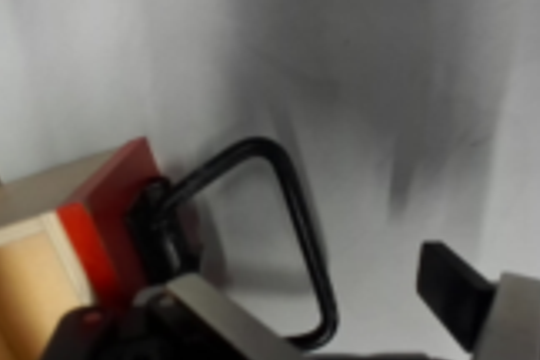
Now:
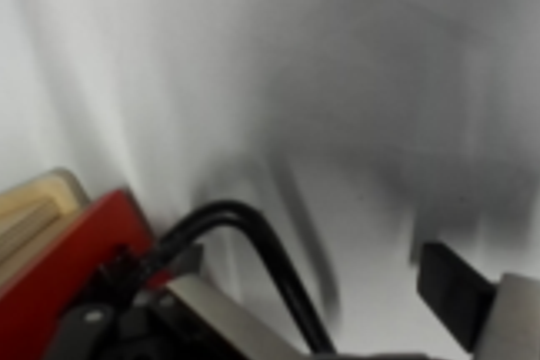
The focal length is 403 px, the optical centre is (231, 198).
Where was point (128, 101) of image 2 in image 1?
[31, 100]
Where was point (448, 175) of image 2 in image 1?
hidden
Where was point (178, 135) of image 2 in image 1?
[72, 131]
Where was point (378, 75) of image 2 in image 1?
[226, 98]
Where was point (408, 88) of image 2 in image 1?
[248, 111]
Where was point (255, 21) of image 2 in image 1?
[134, 47]
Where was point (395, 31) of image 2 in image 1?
[237, 67]
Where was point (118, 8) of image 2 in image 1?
[25, 24]
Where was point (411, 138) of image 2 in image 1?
hidden
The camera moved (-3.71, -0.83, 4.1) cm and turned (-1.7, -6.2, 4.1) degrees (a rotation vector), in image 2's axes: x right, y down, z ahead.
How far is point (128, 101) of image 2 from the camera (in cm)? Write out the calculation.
Same point in image 1: (31, 100)
Lens distortion: small
Corrected for the turn = (31, 100) rotated by (1.7, 6.2, -4.1) degrees = (75, 105)
Shift in x = 75 − 128 = -53 px
Pixels from centre = 75 − 231 = -156 px
Depth = (focal length × move right − pixels from centre × move ahead) ÷ shift = (403 × (-3.71) − (-156) × 4.1) ÷ (-53) = (-1495.13 − (-639.6)) ÷ (-53) = -855.53 ÷ (-53) = 16.1 cm
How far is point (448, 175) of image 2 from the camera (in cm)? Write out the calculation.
Same point in image 1: hidden, so can't triangulate
Estimated depth ≈ 14.9 cm
